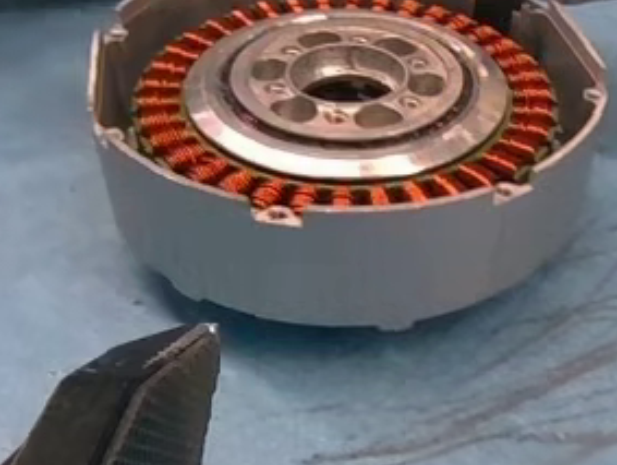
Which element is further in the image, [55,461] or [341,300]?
[341,300]

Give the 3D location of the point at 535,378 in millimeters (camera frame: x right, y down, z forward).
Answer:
(40, 26, 147)

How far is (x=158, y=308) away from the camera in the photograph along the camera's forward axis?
0.16 m

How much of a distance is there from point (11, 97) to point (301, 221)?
0.11 metres

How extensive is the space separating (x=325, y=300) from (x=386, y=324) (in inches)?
0.46

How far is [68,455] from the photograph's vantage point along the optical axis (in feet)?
0.24

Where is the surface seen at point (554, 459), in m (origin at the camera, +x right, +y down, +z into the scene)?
(0.040, 0.037, 0.135)

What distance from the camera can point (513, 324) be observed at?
0.16 m

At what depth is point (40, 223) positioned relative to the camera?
17.9 cm

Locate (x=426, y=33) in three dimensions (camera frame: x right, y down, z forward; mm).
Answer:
(25, -41, 180)

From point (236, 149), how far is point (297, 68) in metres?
0.03

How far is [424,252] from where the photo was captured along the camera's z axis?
0.14 metres

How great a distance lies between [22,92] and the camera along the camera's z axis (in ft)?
0.70

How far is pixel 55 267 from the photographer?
16.9cm

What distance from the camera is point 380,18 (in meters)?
0.18

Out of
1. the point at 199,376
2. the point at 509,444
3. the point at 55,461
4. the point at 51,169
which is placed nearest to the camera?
the point at 55,461

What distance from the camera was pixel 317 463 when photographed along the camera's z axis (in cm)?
13.6

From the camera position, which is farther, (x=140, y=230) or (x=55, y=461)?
(x=140, y=230)

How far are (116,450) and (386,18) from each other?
132mm

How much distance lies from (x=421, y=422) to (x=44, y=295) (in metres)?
0.07

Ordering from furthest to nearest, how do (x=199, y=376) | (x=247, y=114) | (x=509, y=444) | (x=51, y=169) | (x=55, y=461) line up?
(x=51, y=169), (x=247, y=114), (x=509, y=444), (x=199, y=376), (x=55, y=461)

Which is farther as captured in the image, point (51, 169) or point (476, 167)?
point (51, 169)

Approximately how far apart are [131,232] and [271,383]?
1.45 inches
